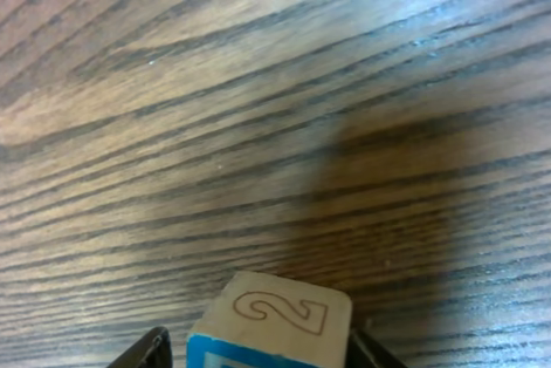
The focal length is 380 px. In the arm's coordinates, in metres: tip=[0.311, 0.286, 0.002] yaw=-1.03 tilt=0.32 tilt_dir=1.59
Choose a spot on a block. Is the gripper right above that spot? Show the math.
Block: pixel (270, 334)
Spot straight below the gripper: (254, 348)
Gap right in the image ≈ 0.008 m
Gap up in the image ≈ 0.016 m
Image right, in the arm's axes = (cos(yaw), sin(yaw)) = (cos(-1.03), sin(-1.03)) = (0.515, -0.857)
Image up, in the arm's axes = (-sin(yaw), cos(yaw)) = (0.857, 0.515)
Move = gap right * image right + gap up * image up = 0.008 * (0.515, -0.857) + 0.016 * (0.857, 0.515) = (0.018, 0.001) m
New position = tip + move = (0.311, 0.286) + (0.018, 0.001) = (0.329, 0.287) m
Length of the move = sqrt(0.018^2 + 0.001^2) = 0.018 m
Lined up (within 0.02 m)? 0.018 < 0.02, so yes
